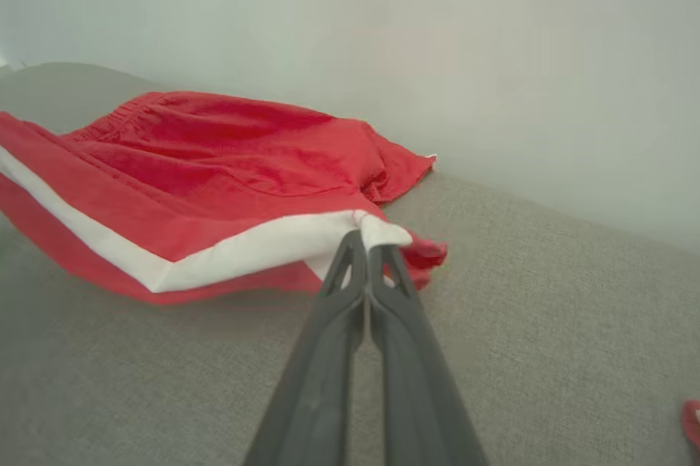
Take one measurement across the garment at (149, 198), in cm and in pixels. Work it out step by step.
Physical span ~ 30.4 cm
Endpoints: (0, 208), (418, 181)
Span in the image = sqrt((418 - 0)**2 + (208 - 181)**2) = 419 px
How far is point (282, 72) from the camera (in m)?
0.561
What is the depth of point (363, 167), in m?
0.332
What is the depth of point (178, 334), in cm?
22.9
